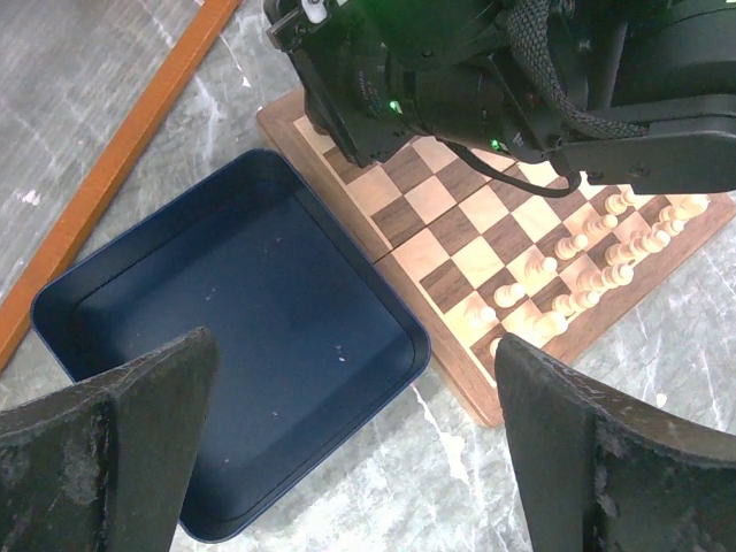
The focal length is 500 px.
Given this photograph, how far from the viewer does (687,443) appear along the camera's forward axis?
6.9 centimetres

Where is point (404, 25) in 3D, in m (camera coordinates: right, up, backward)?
(0.012, 0.080, -0.158)

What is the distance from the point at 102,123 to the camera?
37.7cm

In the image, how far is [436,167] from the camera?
0.380 metres

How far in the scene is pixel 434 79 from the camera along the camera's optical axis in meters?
0.195

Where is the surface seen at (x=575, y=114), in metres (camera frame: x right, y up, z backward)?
(0.062, 0.048, -0.147)

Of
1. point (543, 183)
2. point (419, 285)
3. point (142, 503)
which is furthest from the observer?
point (543, 183)

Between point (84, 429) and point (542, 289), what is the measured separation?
13.37 inches

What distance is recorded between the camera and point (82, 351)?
0.335 m

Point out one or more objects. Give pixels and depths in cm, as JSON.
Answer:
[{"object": "board", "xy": [452, 368], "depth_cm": 35.0}, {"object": "dark blue tray", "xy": [50, 311], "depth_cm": 30.7}]

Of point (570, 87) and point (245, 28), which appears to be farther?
point (245, 28)

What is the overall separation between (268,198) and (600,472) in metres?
0.334

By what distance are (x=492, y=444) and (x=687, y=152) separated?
0.909 feet

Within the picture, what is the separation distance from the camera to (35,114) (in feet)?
1.220

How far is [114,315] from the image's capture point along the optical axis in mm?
348

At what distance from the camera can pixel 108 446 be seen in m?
0.089

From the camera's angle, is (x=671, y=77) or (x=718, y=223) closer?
(x=671, y=77)

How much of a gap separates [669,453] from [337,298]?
1.032 ft
